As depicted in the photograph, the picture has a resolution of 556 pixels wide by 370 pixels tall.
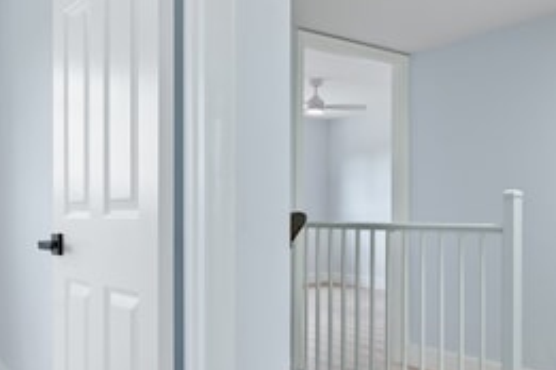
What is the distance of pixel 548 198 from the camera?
318cm

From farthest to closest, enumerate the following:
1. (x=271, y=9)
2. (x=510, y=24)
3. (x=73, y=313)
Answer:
1. (x=510, y=24)
2. (x=73, y=313)
3. (x=271, y=9)

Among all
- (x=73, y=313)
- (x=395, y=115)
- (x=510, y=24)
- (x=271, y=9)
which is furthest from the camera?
(x=395, y=115)

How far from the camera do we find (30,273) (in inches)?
124

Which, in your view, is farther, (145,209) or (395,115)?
(395,115)

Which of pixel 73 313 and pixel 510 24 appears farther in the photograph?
pixel 510 24

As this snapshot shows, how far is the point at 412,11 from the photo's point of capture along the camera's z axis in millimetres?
3361

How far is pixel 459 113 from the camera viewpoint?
381cm

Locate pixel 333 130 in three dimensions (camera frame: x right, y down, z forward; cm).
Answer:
(87, -78, 916)

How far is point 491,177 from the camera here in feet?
11.7

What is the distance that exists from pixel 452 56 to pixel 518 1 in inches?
33.1

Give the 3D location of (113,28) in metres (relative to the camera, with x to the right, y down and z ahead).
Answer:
(-0.38, -0.38, 1.69)

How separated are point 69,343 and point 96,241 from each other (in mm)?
386

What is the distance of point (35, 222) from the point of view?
3.06 meters

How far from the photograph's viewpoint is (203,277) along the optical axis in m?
1.33

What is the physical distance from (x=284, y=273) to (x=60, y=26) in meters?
1.13

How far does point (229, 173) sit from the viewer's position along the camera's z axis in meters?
1.35

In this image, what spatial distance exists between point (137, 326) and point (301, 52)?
2623 millimetres

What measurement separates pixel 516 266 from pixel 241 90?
4.39 feet

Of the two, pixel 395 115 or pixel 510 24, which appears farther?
pixel 395 115

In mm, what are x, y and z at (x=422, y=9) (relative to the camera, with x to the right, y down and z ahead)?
(797, -947, 3309)

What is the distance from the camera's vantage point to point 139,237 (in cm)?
150

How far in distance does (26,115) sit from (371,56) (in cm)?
201
